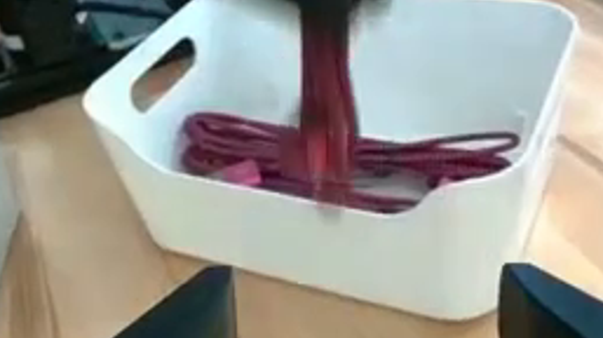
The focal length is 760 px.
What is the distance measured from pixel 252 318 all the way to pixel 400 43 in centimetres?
15.8

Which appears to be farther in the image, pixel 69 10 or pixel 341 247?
pixel 69 10

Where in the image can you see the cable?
(334, 64)

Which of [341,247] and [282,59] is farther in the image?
[282,59]

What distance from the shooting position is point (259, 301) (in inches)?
13.28

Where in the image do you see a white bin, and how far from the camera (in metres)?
(341, 266), 0.317 metres

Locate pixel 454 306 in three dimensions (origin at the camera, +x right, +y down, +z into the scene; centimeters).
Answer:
(6.1, 5.5, 30.3)

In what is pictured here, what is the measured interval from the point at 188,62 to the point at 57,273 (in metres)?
0.131

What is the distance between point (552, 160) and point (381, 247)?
135mm

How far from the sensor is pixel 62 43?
1.638 feet

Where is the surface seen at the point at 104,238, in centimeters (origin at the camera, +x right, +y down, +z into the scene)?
(-9.9, 3.5, 38.6)

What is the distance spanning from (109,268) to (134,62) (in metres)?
0.099

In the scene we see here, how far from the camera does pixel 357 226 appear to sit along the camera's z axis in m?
0.293

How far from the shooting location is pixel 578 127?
0.405m

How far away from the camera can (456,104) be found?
1.290 ft

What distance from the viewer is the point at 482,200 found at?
26.2cm

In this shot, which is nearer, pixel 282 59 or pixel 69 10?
pixel 282 59

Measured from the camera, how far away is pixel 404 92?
0.403m

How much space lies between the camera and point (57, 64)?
1.644ft
